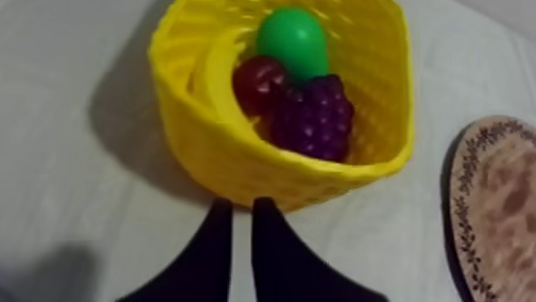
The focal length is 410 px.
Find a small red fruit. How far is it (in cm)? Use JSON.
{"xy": [260, 83], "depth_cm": 34.5}
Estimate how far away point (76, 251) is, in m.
0.248
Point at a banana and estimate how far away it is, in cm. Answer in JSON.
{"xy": [215, 78], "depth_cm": 35.3}
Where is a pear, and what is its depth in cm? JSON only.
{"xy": [294, 40], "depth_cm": 36.3}
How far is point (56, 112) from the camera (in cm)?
31.1
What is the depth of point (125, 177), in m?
0.289
